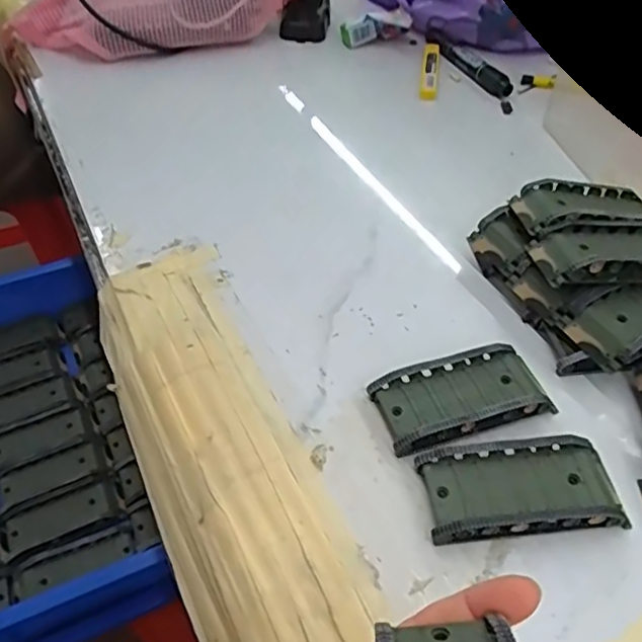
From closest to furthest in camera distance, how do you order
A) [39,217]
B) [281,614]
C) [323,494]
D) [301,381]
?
[281,614]
[323,494]
[301,381]
[39,217]

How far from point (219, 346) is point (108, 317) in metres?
0.08

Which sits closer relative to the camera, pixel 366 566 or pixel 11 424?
pixel 366 566

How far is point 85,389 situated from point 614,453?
0.50 metres

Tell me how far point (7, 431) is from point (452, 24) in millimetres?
620

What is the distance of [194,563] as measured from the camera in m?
0.27

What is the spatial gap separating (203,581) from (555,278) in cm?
25.1

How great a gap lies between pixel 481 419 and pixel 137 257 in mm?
252

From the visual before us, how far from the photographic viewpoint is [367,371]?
1.162 ft

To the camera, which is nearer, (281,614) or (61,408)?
(281,614)

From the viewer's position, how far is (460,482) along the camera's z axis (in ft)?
0.96

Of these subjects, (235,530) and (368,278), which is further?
(368,278)

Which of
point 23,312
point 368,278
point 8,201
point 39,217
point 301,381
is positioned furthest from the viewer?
point 39,217

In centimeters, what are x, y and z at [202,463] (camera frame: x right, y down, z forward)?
(-6.0, 7.2, 30.1)

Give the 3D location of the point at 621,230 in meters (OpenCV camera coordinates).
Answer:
(0.189, -0.057, 0.378)

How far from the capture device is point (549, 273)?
0.36 m

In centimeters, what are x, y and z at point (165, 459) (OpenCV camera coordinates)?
(-8.0, 7.1, 30.8)

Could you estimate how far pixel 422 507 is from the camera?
0.30 metres

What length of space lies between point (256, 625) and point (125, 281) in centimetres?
23.7

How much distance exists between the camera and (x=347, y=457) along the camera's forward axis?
314mm

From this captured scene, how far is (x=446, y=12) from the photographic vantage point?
0.64m

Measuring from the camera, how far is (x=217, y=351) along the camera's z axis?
0.35 m

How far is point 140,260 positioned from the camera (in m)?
0.41
